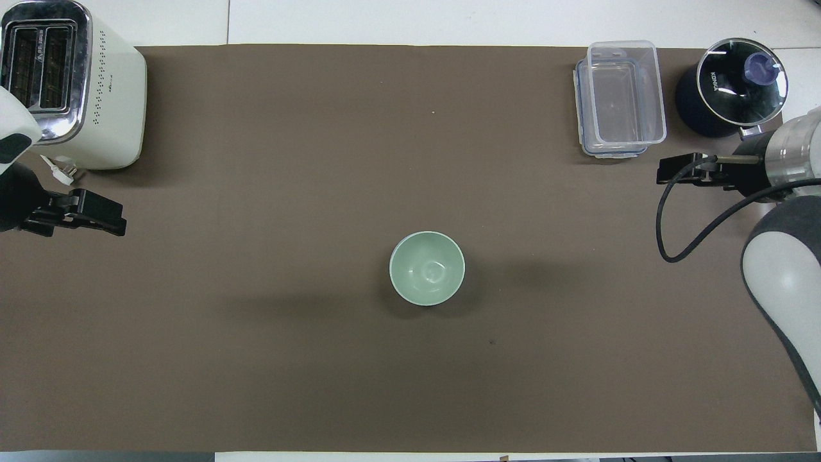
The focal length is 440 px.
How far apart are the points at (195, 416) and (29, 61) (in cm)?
68.2
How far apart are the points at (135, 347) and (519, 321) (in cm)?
73.6
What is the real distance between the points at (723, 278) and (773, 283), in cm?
63.6
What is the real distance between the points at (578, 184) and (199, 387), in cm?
82.1
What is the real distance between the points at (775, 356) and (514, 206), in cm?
56.6
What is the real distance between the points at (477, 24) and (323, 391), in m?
0.792
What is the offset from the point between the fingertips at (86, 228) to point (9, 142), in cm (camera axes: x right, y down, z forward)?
6.4, -7.1, -17.4
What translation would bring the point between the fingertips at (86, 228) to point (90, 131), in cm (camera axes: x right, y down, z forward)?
-13.2, -16.2, 18.7
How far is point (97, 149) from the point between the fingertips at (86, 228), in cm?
30.0
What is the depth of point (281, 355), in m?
0.836
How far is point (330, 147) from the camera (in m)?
0.880
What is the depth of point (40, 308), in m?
0.844
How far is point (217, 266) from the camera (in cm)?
84.6
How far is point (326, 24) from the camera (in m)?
0.911
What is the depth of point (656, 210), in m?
0.858
